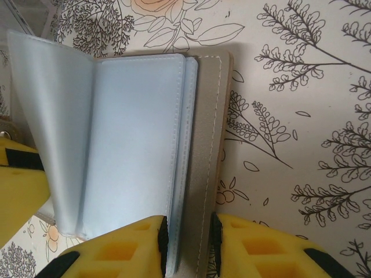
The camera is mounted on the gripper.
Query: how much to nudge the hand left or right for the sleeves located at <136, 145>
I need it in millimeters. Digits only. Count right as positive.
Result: -24
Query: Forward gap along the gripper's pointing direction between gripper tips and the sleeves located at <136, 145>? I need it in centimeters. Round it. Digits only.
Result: 2
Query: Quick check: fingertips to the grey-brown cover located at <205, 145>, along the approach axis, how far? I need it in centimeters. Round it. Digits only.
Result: 1
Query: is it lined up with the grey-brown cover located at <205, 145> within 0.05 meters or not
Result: yep
